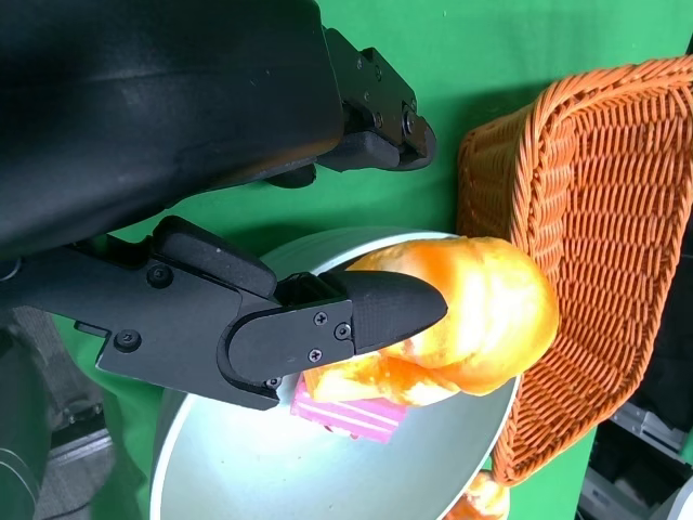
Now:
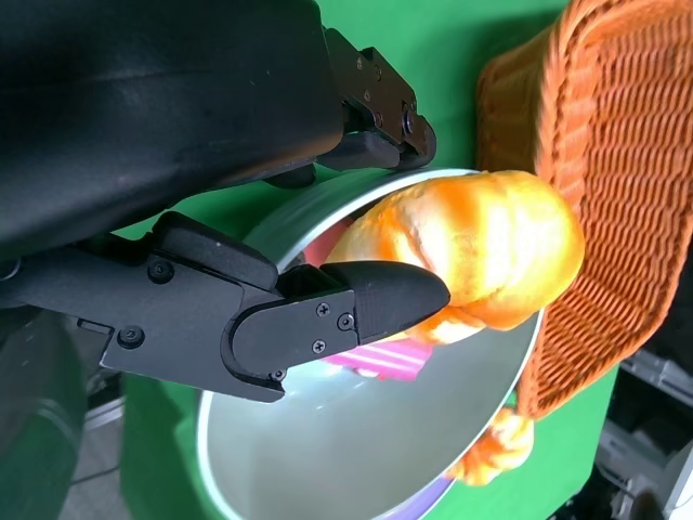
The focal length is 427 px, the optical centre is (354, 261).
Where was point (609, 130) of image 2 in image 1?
[586, 196]
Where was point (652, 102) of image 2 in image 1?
[626, 172]
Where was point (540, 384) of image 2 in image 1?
[517, 447]
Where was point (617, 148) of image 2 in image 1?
[594, 213]
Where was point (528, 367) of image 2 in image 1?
[504, 433]
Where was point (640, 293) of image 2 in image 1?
[617, 355]
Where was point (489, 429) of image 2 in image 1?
[465, 495]
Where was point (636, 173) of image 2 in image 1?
[612, 238]
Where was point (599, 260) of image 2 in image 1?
[577, 320]
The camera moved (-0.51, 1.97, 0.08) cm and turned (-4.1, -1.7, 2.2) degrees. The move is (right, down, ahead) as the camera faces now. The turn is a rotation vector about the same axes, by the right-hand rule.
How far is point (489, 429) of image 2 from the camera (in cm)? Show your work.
Match in image 1: (465, 495)
Lens distortion: small
Without the rotation = (465, 495) rotated by (4.1, 1.7, -2.2) degrees = (483, 454)
Shift in y = 454 - 429 = 25 px
Pixels from centre = 454 - 261 = 193 px
Depth = (focal length * move down - pixels from centre * move ahead) / shift = (427 * 1.97 - 193 * 0.08) / 25 = (841.19 - 15.44) / 25 = 825.75 / 25 = 33.0 cm
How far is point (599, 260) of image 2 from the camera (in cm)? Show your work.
Match in image 1: (577, 320)
Lens distortion: small
Without the rotation = (577, 320) rotated by (4.1, 1.7, -2.2) degrees = (593, 281)
Shift in y = 281 - 260 = 21 px
Pixels from centre = 281 - 261 = 20 px
Depth = (focal length * move down - pixels from centre * move ahead) / shift = (427 * 1.97 - 20 * 0.08) / 21 = (841.19 - 1.6) / 21 = 839.59 / 21 = 40.0 cm
